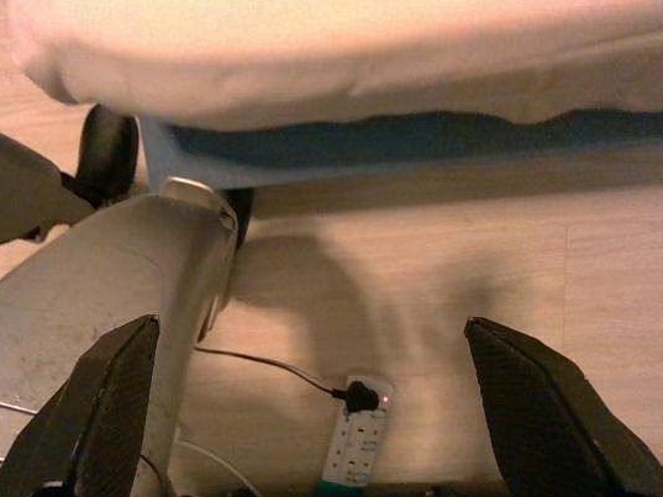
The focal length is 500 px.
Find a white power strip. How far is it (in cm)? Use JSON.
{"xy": [359, 431], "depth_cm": 68.2}
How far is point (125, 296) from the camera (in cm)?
16.6
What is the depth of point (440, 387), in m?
0.664
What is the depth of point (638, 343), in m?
0.636
